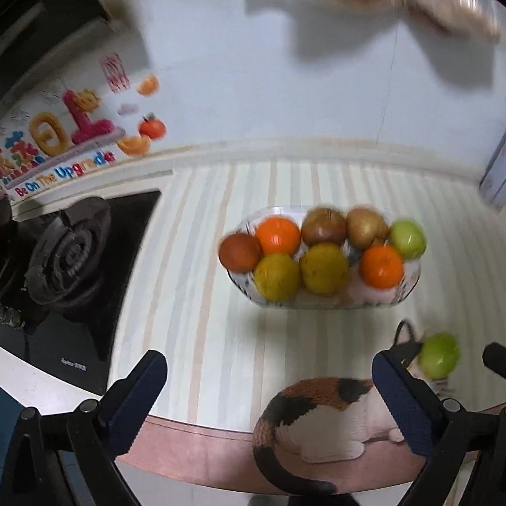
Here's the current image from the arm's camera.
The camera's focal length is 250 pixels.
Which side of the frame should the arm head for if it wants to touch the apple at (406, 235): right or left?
right
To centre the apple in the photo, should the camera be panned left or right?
right
